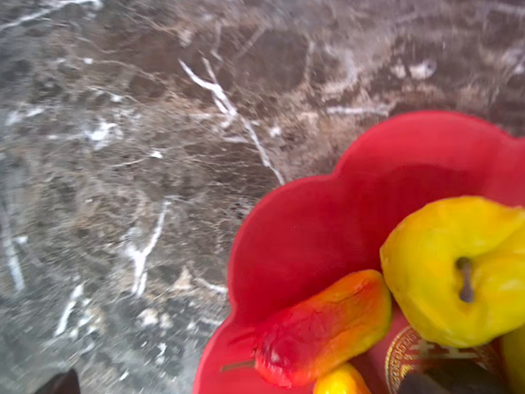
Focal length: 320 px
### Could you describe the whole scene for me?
A red dish with a scalloped edge sits on a dark, marbled surface with white veins, filling the lower right of the view. Inside it are a bumpy yellow fruit with a dark stem, a red-and-orange piece with a thin stem, and parts of other yellow pieces. A gold design is partly visible on the bottom of the dish.

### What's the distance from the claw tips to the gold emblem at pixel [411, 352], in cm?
approximately 14.0 cm

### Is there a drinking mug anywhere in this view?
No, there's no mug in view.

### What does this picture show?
It shows yellow and red-orange fruit-like items in a red, scalloped dish on a marbled surface.

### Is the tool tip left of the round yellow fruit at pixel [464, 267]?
yes

